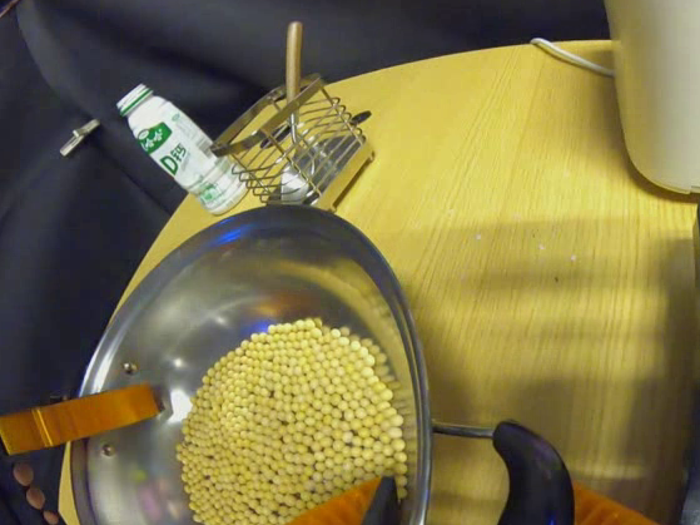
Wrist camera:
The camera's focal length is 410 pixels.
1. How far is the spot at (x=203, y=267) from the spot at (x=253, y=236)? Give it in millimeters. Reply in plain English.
They're about 47 millimeters apart.
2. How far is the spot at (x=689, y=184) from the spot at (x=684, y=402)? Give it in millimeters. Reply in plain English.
They're about 142 millimeters apart.
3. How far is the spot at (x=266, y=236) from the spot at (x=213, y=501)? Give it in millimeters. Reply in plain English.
They're about 177 millimeters apart.
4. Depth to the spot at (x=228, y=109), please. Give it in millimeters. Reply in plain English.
About 736 millimeters.
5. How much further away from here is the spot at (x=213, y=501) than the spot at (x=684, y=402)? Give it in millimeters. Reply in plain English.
The spot at (x=213, y=501) is farther by 71 millimeters.
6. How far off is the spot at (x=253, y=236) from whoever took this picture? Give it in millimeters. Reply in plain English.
Roughly 228 millimeters from the viewpoint.
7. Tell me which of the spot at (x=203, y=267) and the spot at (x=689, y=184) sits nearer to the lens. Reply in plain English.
Pretty sure it's the spot at (x=689, y=184).
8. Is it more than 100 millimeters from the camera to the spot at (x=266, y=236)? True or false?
true
